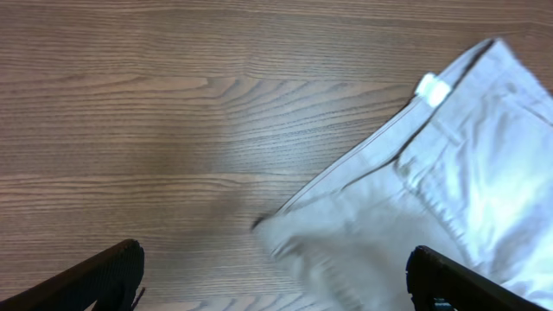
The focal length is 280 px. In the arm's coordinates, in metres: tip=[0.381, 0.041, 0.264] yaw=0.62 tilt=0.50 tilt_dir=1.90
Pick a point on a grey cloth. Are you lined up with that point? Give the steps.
Grey cloth: pixel (441, 185)
Where the gripper would land: (244, 186)
Error right in the image ≈ 0.284 m
Error up in the image ≈ 0.001 m
Image right, in the arm's axes = (cos(yaw), sin(yaw)) = (cos(0.62), sin(0.62)) = (0.814, 0.581)
Image up, in the arm's axes = (-sin(yaw), cos(yaw)) = (-0.581, 0.814)
Move = error right * image right + error up * image up = 0.284 * (0.814, 0.581) + 0.001 * (-0.581, 0.814) = (0.231, 0.166) m
Target = tip + move = (0.381, 0.041) + (0.231, 0.166) = (0.612, 0.207) m
Distance to move = sqrt(0.231^2 + 0.166^2) = 0.284 m
Lined up (within 0.02 m)? 0.284 >= 0.02, so no
